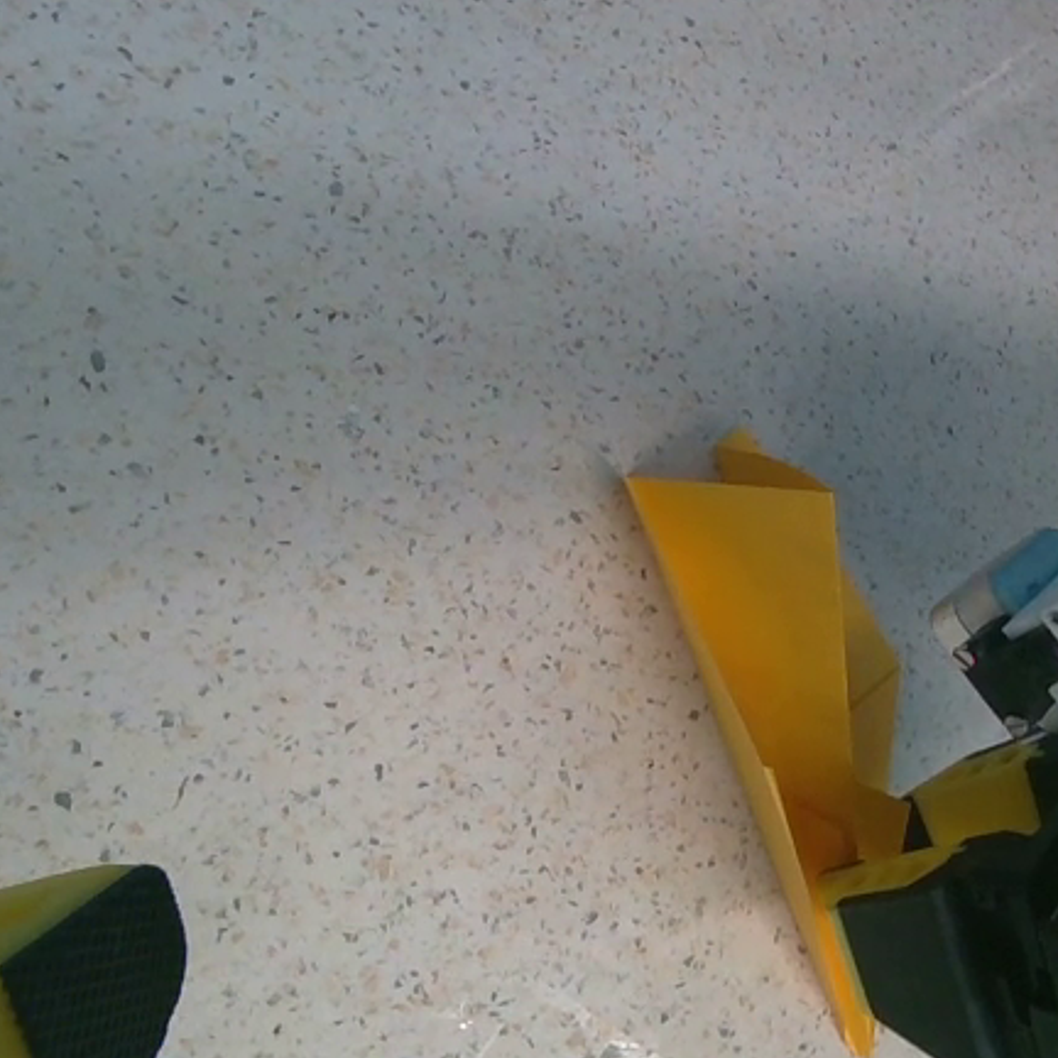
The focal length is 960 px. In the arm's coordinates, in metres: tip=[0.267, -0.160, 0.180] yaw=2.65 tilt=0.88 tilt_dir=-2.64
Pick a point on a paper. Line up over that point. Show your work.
Paper: pixel (797, 662)
Where the gripper would land: (254, 843)
Gap right in the image ≈ 0.151 m
Gap up in the image ≈ 0.053 m
Image right, in the arm's axes = (cos(yaw), sin(yaw)) = (cos(2.65), sin(2.65)) = (-0.882, 0.472)
Image up, in the arm's axes = (-sin(yaw), cos(yaw)) = (-0.472, -0.882)
Move = gap right * image right + gap up * image up = 0.151 * (-0.882, 0.472) + 0.053 * (-0.472, -0.882) = (-0.158, 0.025) m
Goal = tip + move = (0.267, -0.160) + (-0.158, 0.025) = (0.109, -0.135) m
Length of the move = sqrt((-0.158)^2 + 0.025^2) = 0.160 m
Lined up before moving (within 0.02 m)? 0.160 >= 0.02, so no
